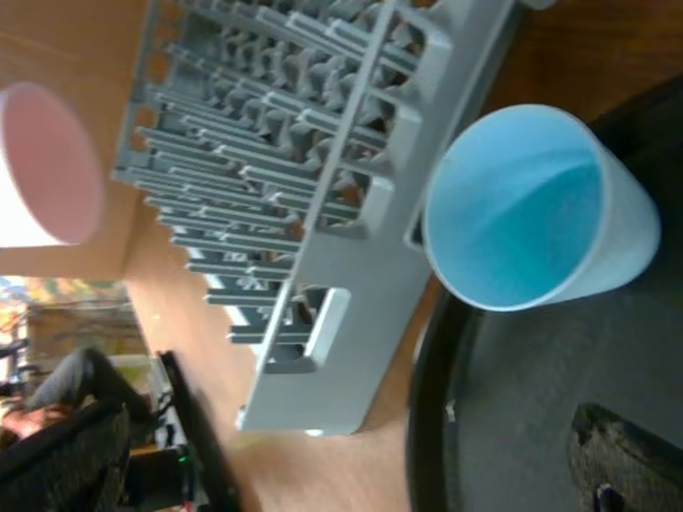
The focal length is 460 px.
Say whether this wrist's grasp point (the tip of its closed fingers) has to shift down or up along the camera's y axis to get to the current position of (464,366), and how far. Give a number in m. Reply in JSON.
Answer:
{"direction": "down", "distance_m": 0.033}

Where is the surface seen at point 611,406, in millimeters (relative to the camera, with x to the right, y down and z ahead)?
(126, 70, 214)

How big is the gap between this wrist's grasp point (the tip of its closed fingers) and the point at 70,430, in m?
0.050

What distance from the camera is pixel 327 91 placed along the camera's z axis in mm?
396

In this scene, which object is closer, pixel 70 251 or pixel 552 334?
pixel 552 334

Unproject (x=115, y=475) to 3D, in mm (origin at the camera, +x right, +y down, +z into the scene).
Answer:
(-44, 43, 90)

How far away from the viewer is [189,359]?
24.52 inches

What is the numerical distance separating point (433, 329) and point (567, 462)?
10.0 centimetres

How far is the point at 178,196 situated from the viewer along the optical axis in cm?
57.5

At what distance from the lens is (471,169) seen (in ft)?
0.664

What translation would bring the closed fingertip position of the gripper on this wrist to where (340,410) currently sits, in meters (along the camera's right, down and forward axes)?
(-0.001, 0.075, 0.234)

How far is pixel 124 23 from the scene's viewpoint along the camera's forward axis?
75.7cm

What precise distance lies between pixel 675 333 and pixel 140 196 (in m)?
0.902

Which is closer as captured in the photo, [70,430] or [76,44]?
[70,430]

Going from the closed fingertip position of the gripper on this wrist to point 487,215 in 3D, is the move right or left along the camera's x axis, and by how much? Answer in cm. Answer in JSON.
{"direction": "right", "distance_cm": 6.8}

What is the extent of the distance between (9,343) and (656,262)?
2655 mm

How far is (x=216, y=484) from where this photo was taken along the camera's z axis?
50.6 cm

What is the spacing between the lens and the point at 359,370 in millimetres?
320

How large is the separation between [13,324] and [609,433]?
275.7 centimetres

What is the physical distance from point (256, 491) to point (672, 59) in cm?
47.0

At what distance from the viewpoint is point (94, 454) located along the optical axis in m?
0.083

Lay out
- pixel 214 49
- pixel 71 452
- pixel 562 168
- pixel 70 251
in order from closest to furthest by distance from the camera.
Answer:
pixel 71 452
pixel 562 168
pixel 214 49
pixel 70 251

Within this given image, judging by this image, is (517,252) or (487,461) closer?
(517,252)

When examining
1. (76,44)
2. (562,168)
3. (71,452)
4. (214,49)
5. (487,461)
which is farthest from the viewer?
(76,44)

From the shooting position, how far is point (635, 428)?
7.7 cm

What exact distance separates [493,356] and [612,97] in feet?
0.494

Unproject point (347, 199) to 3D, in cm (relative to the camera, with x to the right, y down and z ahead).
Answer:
(0.6, -4.6, 37.9)
